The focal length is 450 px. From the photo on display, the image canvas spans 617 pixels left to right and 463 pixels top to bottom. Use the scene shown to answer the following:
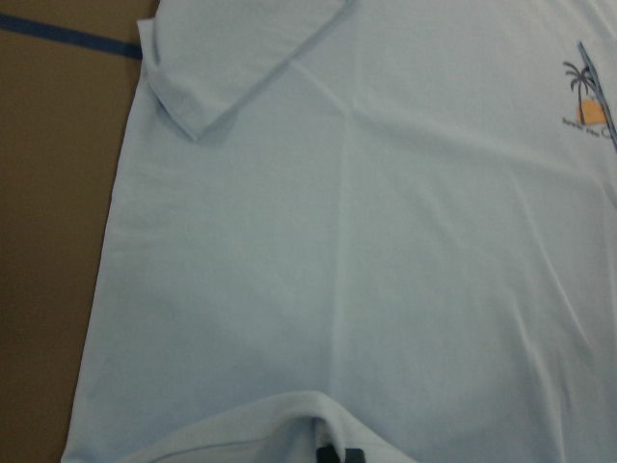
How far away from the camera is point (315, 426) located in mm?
212

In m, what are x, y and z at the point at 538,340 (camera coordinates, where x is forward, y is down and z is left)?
(0.325, 0.078, -0.166)

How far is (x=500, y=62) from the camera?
1.235 feet

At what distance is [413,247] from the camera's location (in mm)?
311

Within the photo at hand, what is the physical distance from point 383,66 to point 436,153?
0.254 ft

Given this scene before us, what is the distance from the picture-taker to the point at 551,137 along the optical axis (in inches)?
14.76

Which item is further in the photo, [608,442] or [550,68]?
[550,68]

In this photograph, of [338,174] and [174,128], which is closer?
[174,128]

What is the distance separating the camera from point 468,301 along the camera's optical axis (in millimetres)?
315

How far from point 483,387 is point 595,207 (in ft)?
0.614

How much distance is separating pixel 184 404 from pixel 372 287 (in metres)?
0.134

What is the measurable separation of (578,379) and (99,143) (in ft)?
1.195

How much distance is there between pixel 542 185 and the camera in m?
0.360

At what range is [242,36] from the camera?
30.5cm

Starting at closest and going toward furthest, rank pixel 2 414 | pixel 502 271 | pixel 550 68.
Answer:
pixel 2 414 → pixel 502 271 → pixel 550 68

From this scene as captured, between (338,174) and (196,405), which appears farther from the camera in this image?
(338,174)

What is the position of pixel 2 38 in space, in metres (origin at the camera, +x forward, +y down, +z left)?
(0.259, -0.114, 0.178)

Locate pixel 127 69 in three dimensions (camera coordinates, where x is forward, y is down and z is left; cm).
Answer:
(27.7, -10.1, 11.2)

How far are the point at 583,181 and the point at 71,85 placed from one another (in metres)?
0.389

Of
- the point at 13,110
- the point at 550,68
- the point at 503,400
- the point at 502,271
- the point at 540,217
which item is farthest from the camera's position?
the point at 550,68

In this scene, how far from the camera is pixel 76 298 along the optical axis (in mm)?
241

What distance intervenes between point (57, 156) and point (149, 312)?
0.337 feet

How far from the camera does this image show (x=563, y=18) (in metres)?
0.414
